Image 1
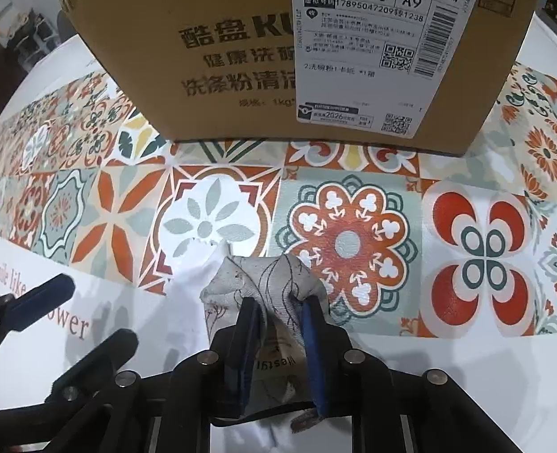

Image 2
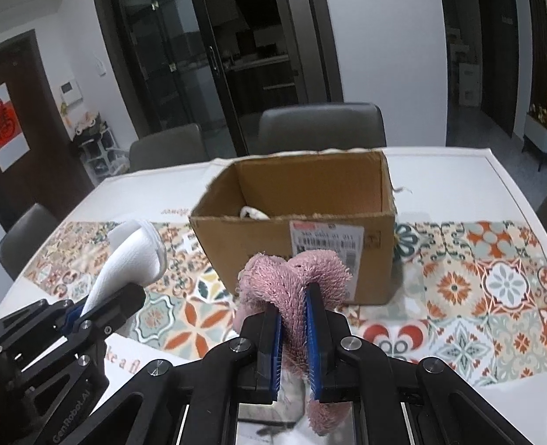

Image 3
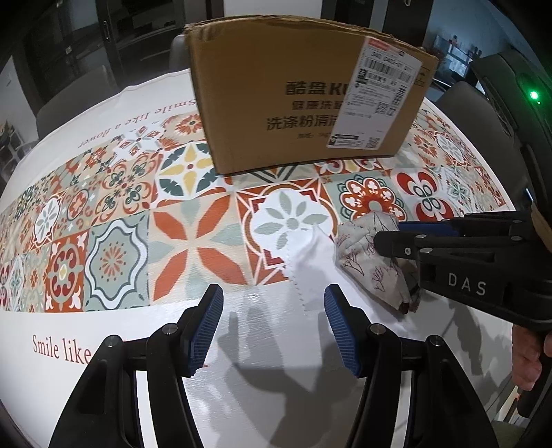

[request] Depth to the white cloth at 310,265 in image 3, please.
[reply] I'd estimate 0.170 meters.
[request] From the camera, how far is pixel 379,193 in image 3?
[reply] I'd say 0.208 meters.
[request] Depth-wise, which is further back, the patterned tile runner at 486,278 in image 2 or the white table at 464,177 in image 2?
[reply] The white table, by depth.
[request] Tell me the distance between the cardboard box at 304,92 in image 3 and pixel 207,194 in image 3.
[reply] roughly 0.131 meters
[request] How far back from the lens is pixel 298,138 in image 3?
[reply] It's 0.186 meters away.
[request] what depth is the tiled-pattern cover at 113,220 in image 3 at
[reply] Estimated at 0.185 meters.
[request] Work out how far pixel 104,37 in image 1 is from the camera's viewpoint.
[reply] Maybe 0.101 meters.
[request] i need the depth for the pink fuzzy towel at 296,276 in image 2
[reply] 0.109 meters.
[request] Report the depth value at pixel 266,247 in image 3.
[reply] Around 0.177 meters.
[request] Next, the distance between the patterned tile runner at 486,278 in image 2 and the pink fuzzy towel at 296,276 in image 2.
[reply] Somewhere around 0.356 meters.
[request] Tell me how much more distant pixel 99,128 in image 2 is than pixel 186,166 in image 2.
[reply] Pixel 99,128 in image 2 is 0.943 meters farther back.
